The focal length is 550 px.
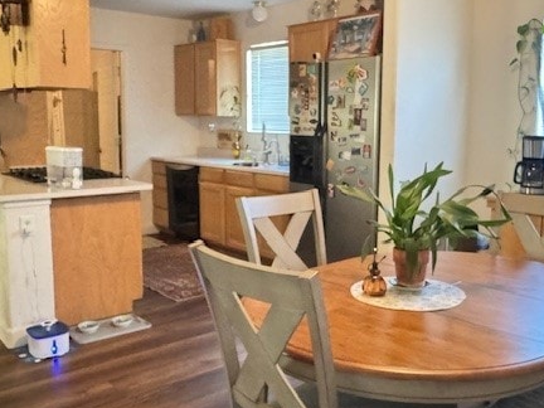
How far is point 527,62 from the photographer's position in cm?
364

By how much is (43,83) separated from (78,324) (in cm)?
147

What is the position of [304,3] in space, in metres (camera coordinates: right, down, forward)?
(0.31, -1.91, 5.21)

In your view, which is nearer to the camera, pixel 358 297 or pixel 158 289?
pixel 358 297

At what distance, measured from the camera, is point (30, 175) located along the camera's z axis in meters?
3.88

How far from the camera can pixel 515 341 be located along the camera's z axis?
4.64ft

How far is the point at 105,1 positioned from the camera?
5.54 metres

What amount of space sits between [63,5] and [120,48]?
2640 millimetres

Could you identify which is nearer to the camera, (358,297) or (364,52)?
(358,297)

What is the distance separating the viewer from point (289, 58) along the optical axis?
16.2 feet

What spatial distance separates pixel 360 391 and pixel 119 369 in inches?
78.5

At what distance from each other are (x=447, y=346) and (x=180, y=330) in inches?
93.6

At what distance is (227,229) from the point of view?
17.7ft

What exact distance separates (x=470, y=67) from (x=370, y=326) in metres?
3.00

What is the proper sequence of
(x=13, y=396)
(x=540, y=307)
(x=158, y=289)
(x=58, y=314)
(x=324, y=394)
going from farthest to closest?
(x=158, y=289) > (x=58, y=314) > (x=13, y=396) > (x=540, y=307) > (x=324, y=394)

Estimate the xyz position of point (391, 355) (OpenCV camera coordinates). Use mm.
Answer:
(293, 373, 1352)

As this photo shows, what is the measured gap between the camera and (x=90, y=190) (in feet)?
11.1

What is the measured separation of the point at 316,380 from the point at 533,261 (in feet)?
4.58

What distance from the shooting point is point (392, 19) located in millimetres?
3407

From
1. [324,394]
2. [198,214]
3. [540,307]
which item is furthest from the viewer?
[198,214]

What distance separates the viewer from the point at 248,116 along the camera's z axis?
6042mm

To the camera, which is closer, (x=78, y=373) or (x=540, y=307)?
(x=540, y=307)

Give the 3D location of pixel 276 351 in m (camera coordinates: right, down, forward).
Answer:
(0.01, 0.35, 1.33)
